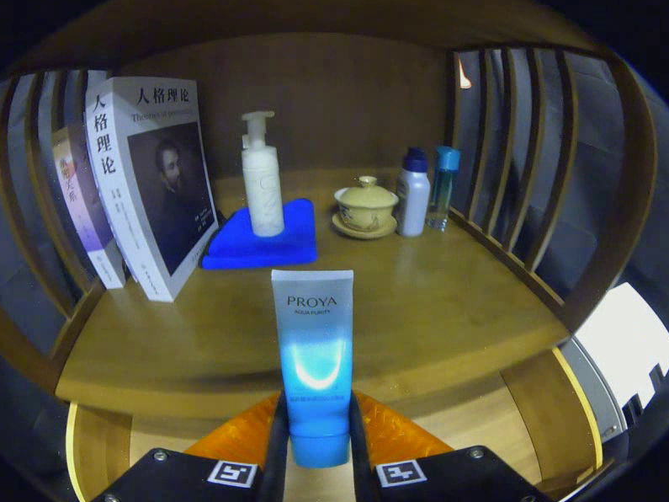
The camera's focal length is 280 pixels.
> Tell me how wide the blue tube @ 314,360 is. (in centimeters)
3.2 centimeters
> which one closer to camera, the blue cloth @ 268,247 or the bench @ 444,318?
the bench
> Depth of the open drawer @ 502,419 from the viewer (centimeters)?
23.9 centimeters
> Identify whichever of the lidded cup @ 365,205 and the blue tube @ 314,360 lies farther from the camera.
the lidded cup
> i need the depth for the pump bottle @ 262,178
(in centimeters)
29.4 centimeters
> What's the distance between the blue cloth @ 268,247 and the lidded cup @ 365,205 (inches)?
5.1 inches
